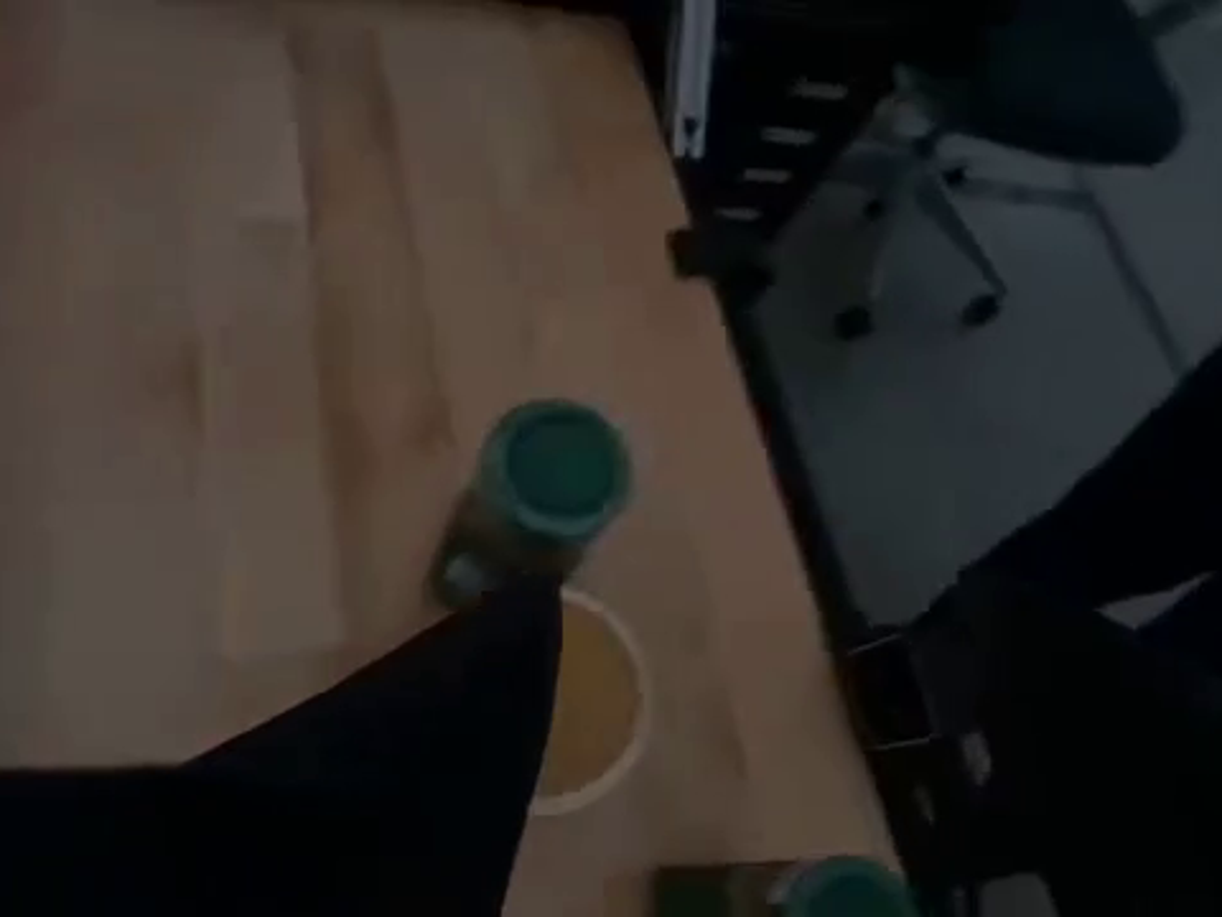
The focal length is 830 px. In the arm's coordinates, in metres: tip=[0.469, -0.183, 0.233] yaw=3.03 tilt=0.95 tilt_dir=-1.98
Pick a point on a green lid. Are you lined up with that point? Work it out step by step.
Green lid: at (553, 472)
Going straight down, the gripper lands at: (477, 832)
Offset right in the picture ≈ -0.007 m (as if seen from straight overhead; perspective puts the point's pixel right of the landing spot)
Offset up in the picture ≈ 0.086 m
Picture right, in the arm's axes = (cos(yaw), sin(yaw)) = (cos(3.03), sin(3.03)) = (-0.994, 0.111)
Picture up, in the arm's axes = (-sin(yaw), cos(yaw)) = (-0.111, -0.994)
Move = offset right · picture right + offset up · picture up = -0.007 · (-0.994, 0.111) + 0.086 · (-0.111, -0.994) = (-0.003, -0.086) m
Goal = tip + move = (0.469, -0.183) + (-0.003, -0.086) = (0.466, -0.269) m
Distance to move = √((-0.003)² + (-0.086)²) = 0.086 m
Lined up (within 0.02 m)? 0.086 ≥ 0.02, so no
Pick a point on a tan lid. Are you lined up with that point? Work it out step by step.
Tan lid: at (589, 701)
Going straight down, the gripper lands at: (477, 832)
Offset right in the picture ≈ 0.008 m
Offset up in the picture ≈ 0.018 m
Picture right, in the arm's axes = (cos(yaw), sin(yaw)) = (cos(3.03), sin(3.03)) = (-0.994, 0.111)
Picture up, in the arm's axes = (-sin(yaw), cos(yaw)) = (-0.111, -0.994)
Move = offset right · picture right + offset up · picture up = 0.008 · (-0.994, 0.111) + 0.018 · (-0.111, -0.994) = (-0.010, -0.017) m
Goal = tip + move = (0.469, -0.183) + (-0.010, -0.017) = (0.459, -0.200) m
Distance to move = √((-0.010)² + (-0.017)²) = 0.01972 m
Lined up (within 0.02 m)? 0.01972 < 0.02, so yes
